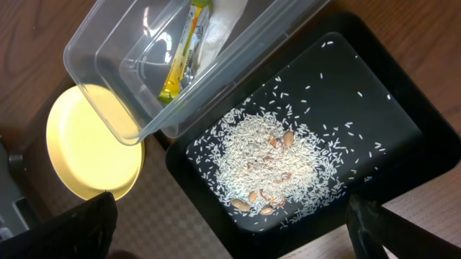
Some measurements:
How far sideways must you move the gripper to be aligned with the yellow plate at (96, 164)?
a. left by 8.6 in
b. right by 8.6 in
a.
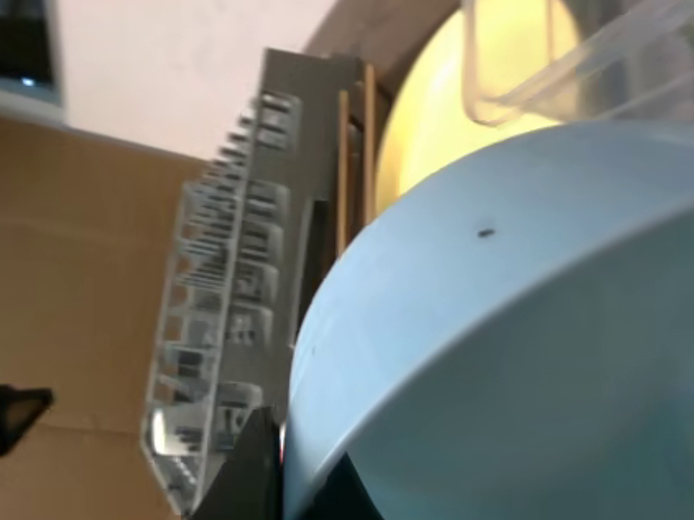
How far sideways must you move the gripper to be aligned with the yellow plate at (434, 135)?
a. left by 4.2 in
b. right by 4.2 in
b.
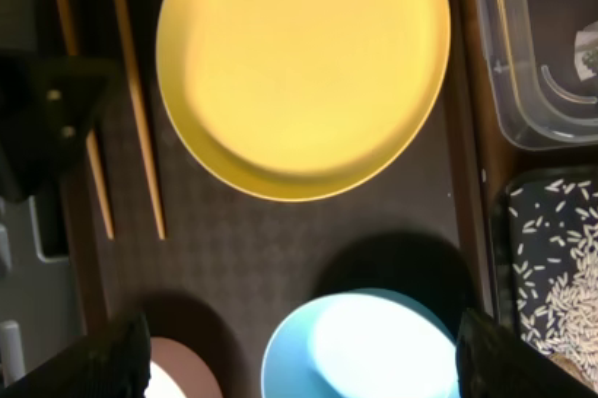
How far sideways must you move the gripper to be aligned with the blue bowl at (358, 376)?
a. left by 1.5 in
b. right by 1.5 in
b.
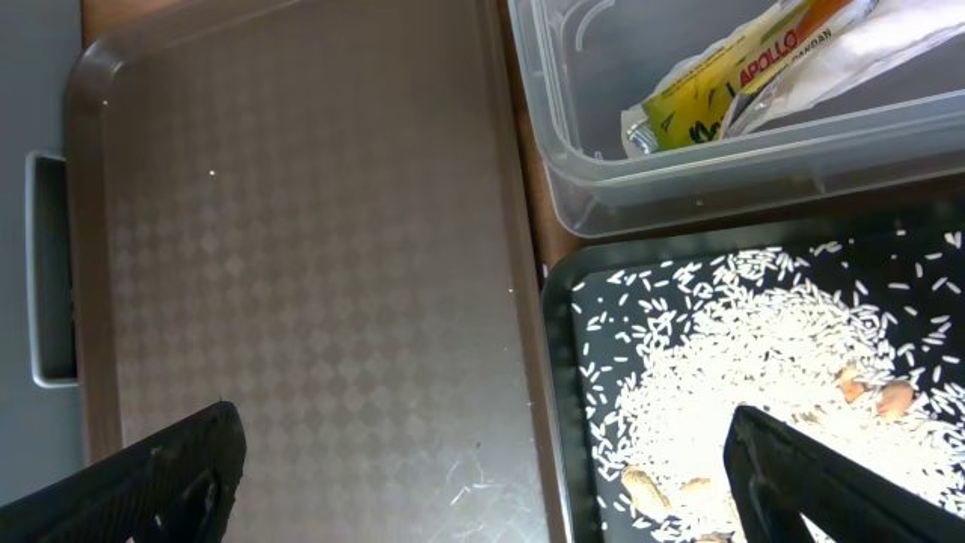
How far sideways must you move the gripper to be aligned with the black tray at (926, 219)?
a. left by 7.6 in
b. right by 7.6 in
b.
